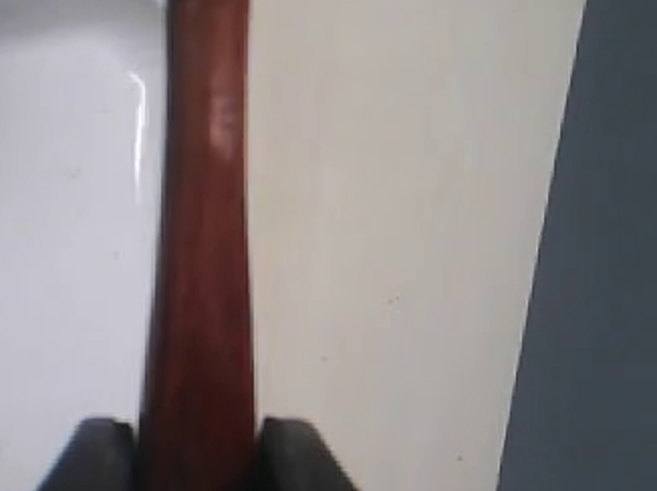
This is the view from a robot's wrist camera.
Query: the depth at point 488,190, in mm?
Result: Maybe 373 mm.
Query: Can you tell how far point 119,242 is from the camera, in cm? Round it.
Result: It's roughly 23 cm from the lens.
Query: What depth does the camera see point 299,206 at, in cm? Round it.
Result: I'd say 29 cm.
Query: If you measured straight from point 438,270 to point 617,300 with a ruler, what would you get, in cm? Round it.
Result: My estimate is 9 cm.
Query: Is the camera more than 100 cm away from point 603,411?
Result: no
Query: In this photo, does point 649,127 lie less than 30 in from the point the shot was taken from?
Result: yes
